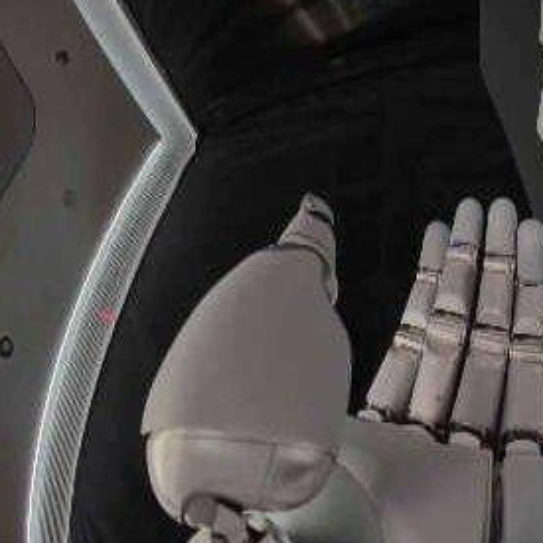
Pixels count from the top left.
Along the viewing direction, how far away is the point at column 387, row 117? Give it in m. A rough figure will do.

The camera is 0.96 meters from the point at column 387, row 117.

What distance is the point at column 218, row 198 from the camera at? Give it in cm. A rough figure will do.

That's 143 centimeters.

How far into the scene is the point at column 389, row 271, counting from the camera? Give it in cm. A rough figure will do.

72 centimeters from the camera.

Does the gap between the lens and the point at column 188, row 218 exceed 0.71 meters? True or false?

true

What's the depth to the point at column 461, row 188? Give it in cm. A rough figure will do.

It's 66 centimeters away.

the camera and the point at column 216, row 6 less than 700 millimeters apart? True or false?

false

